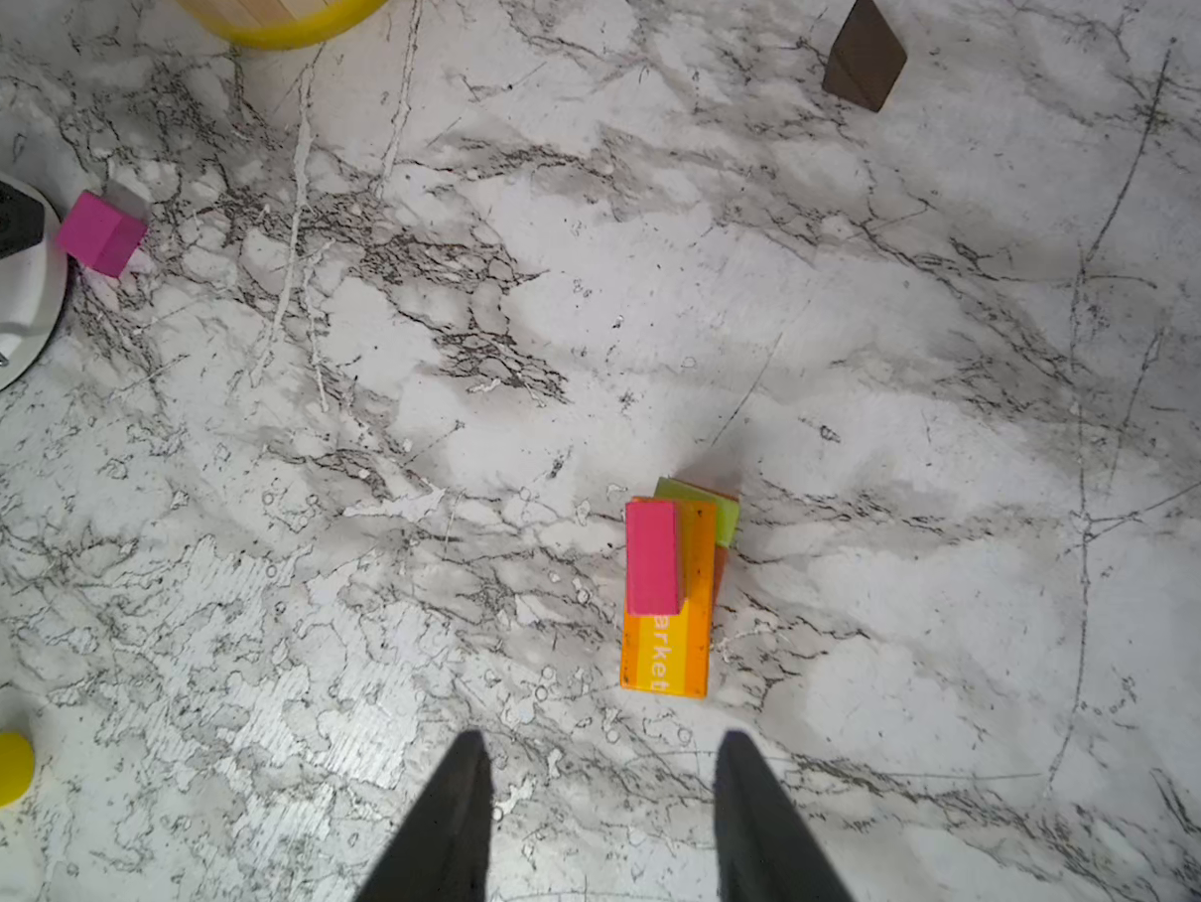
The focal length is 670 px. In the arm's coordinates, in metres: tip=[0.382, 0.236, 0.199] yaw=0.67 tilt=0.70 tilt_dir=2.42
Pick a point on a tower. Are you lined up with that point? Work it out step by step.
Tower: at (668, 582)
Spot straight below the gripper: (654, 648)
Offset right in the image: about 0.007 m
Offset up in the image: about 0.020 m
Image right, in the arm's axes = (cos(yaw), sin(yaw)) = (cos(0.67), sin(0.67)) = (0.784, 0.621)
Image up, in the arm's axes = (-sin(yaw), cos(yaw)) = (-0.621, 0.784)
Move = offset right * image right + offset up * image up = 0.007 * (0.784, 0.621) + 0.020 * (-0.621, 0.784) = (-0.007, 0.020) m
New position = tip + move = (0.382, 0.236) + (-0.007, 0.020) = (0.375, 0.256) m
Length of the move = sqrt((-0.007)^2 + 0.020^2) = 0.021 m
Lined up (within 0.02 m)? 0.021 >= 0.02, so no
